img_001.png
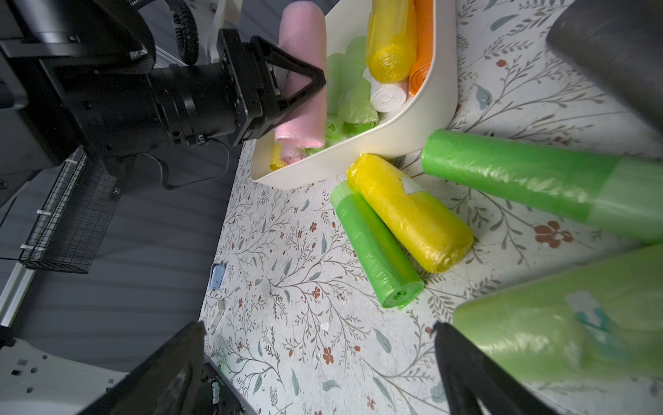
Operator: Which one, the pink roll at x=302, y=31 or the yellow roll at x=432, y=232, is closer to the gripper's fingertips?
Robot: the yellow roll
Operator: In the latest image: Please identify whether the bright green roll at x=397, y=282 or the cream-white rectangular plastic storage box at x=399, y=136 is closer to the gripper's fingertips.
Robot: the bright green roll
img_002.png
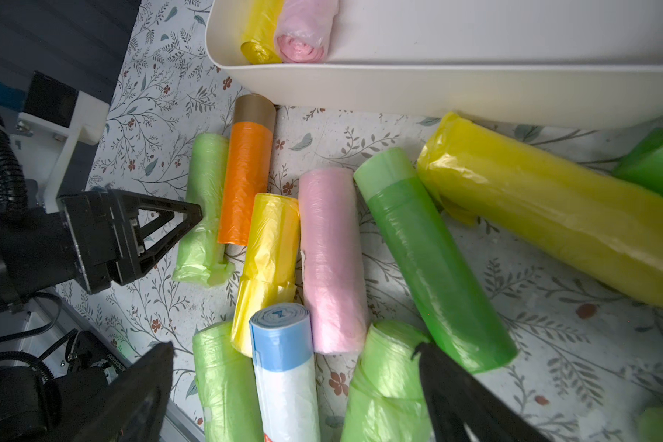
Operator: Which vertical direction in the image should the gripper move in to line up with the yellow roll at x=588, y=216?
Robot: up
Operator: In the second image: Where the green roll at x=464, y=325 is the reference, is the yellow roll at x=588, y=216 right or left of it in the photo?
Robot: right
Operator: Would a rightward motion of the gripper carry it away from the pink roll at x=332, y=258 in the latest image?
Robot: no
